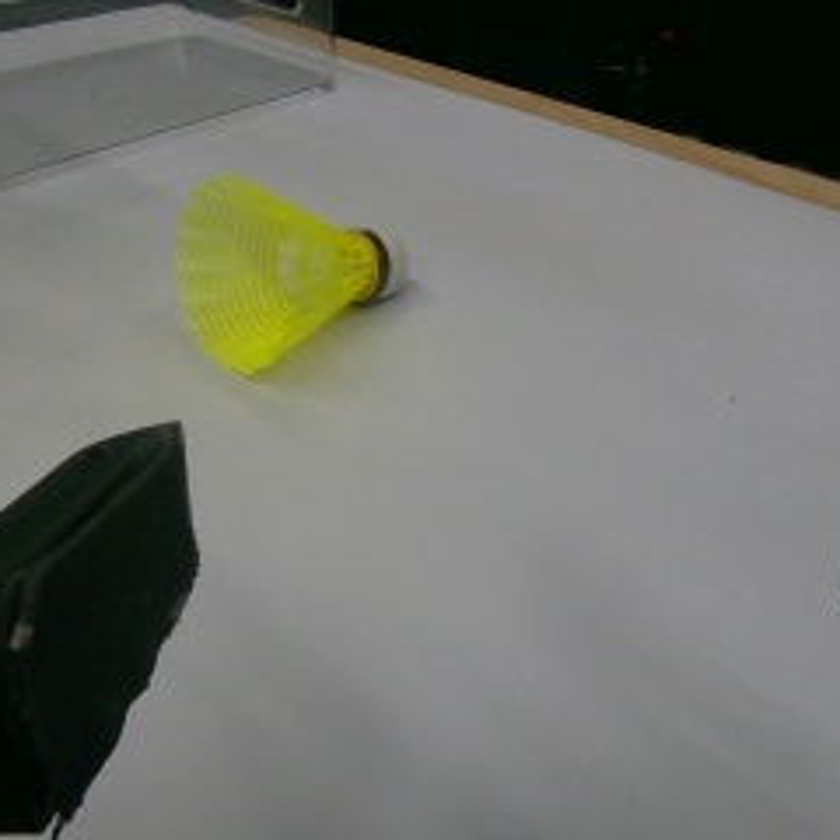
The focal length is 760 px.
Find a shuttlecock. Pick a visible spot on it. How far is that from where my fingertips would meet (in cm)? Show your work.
Where the fingertips would meet: at (499, 463), depth ≈ 11.2 cm
Shuttlecock: at (278, 271), depth ≈ 26.1 cm
Forward = object depth - fingertip depth = 26.1 - 11.2 = 14.9 cm
Right of the fingertips ≈ -6.4 cm
Down from the fingertips ≈ -5.7 cm
Straight-line distance = sqrt(forward^2 + right^2 + down^2) = sqrt(14.9^2 + (-6.4)^2 + (-5.7)^2) = 17.2 cm
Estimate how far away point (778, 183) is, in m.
0.415
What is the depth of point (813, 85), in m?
1.661
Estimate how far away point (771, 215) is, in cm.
37.9
